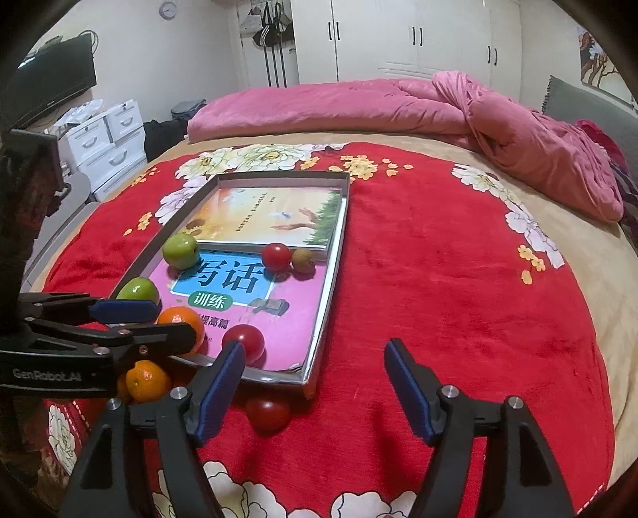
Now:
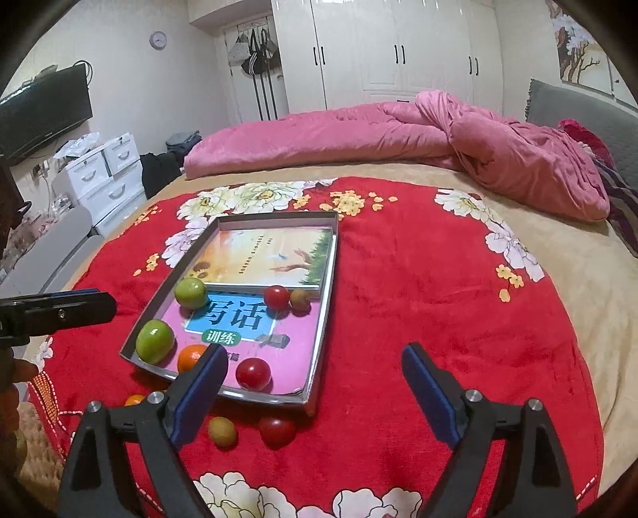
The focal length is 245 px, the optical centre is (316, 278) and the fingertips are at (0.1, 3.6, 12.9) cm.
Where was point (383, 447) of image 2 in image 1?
[399, 442]
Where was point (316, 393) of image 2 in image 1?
[318, 371]
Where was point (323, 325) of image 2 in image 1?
[329, 293]
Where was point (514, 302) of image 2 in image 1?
[536, 286]
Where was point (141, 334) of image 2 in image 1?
[122, 291]
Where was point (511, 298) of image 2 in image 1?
[533, 281]
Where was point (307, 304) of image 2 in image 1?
[311, 266]
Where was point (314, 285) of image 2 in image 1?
[320, 246]
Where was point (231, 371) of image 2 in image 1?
[217, 340]
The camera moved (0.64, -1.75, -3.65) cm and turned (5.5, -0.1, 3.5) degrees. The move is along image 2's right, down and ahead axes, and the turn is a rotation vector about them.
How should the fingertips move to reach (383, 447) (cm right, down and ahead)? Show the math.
In image 1: (399, 442)
Lens distortion: too large to triangulate
Depth by eye ≈ 15.4 cm
Right of the camera ≈ 5.3 cm
Down from the camera ≈ 13.3 cm
Offset = (right, down, depth) − fingertips = (5.3, 13.3, 15.4) − (0.1, 3.6, 12.9) = (5.2, 9.7, 2.5) cm
Would closing now pinch that exact spot? no
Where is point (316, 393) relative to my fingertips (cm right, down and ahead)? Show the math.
In image 1: (318, 371)
Lens distortion: small
Without the rotation = (318, 371) rotated by (-5.5, 0.1, -3.5) degrees = (325, 399)
Disparity in x = 325 − 316 = 9 px, too small to triangulate
Depth by eye ≈ 19.1 cm
Right of the camera ≈ 0.0 cm
Down from the camera ≈ 9.7 cm
Offset = (right, down, depth) − fingertips = (0.0, 9.7, 19.1) − (0.1, 3.6, 12.9) = (-0.1, 6.1, 6.2) cm
Would closing now pinch that exact spot? no
